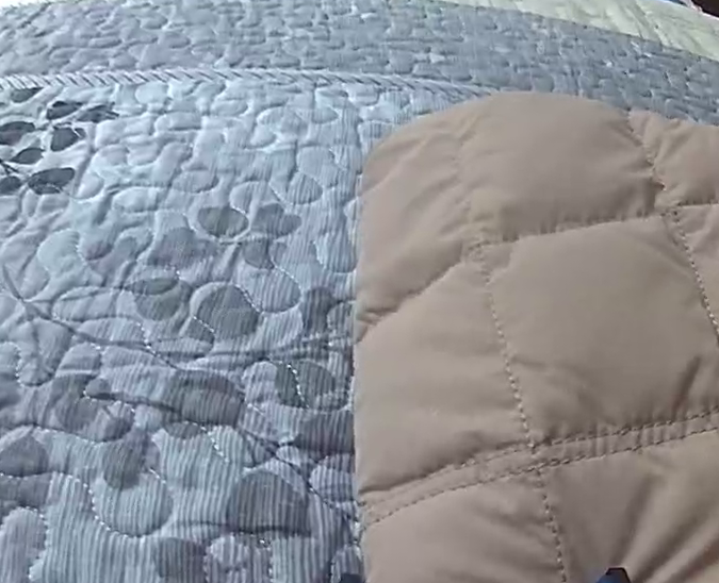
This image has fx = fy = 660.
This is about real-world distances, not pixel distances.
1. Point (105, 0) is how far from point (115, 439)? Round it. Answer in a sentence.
I'd say 0.39 m.
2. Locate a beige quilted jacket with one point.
(698, 336)
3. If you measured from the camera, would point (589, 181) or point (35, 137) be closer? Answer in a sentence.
Point (589, 181) is nearer.
